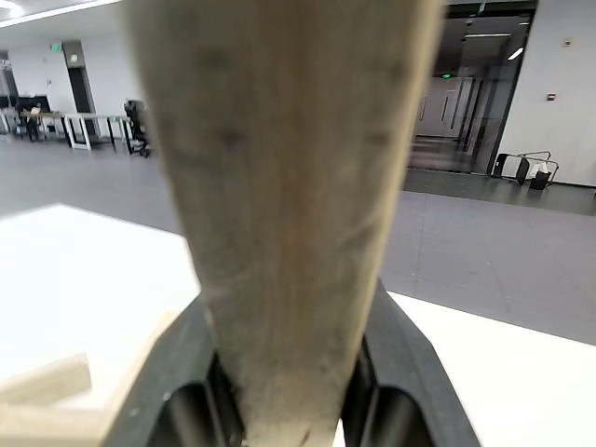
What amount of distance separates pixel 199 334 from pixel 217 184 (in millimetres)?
35

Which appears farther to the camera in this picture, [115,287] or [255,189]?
[115,287]

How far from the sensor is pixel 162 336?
6.1 cm

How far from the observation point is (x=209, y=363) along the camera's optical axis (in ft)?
0.18

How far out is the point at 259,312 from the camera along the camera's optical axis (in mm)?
52

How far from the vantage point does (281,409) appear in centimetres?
6.3

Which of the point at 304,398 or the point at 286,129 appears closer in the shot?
the point at 286,129

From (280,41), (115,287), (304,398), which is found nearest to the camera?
(280,41)

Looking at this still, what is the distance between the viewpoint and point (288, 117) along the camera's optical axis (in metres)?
0.04

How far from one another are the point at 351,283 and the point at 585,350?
1.498ft

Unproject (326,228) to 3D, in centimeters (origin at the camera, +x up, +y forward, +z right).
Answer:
(0.2, 4.4, 0.5)

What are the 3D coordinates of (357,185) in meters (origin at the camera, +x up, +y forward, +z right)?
(0.008, 0.042, 0.009)

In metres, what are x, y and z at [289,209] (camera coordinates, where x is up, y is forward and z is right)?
(0.005, 0.043, -0.001)

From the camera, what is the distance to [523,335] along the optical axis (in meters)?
0.35

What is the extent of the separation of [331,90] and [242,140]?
0.01m

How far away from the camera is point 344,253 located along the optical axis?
0.151 feet

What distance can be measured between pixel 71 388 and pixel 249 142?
0.33 meters

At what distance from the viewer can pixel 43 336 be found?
12.48 inches

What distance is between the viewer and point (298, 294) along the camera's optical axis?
0.05 metres

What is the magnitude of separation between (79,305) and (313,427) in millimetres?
425

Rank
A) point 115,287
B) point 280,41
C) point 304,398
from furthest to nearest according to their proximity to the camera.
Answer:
point 115,287 > point 304,398 > point 280,41

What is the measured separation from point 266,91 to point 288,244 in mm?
22

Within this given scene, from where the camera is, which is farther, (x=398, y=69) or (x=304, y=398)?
(x=304, y=398)
